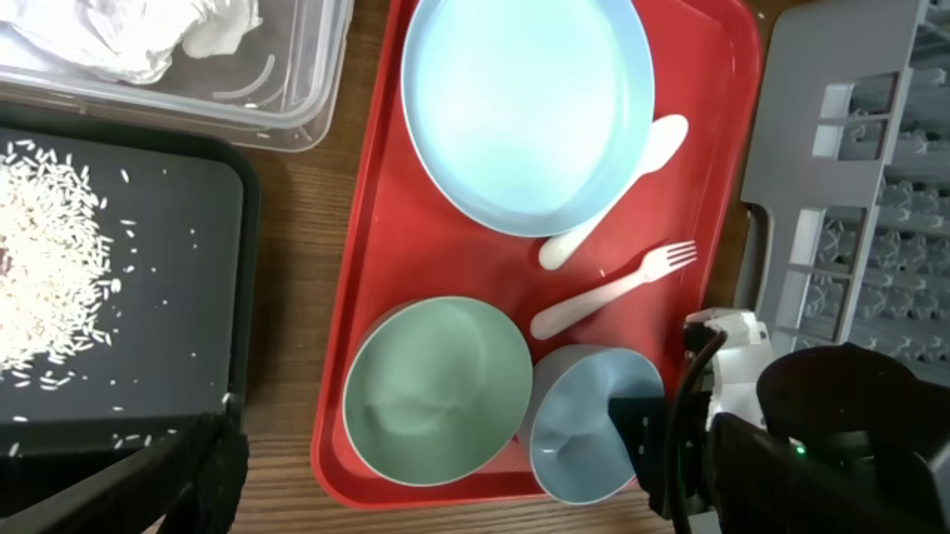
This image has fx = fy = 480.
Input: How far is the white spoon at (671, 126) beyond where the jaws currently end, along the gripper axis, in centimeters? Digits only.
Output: 29.7
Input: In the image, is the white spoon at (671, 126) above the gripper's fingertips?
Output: yes
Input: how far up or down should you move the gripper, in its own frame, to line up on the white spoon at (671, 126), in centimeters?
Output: up by 1.0
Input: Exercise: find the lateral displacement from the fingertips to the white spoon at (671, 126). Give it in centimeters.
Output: right by 14.6
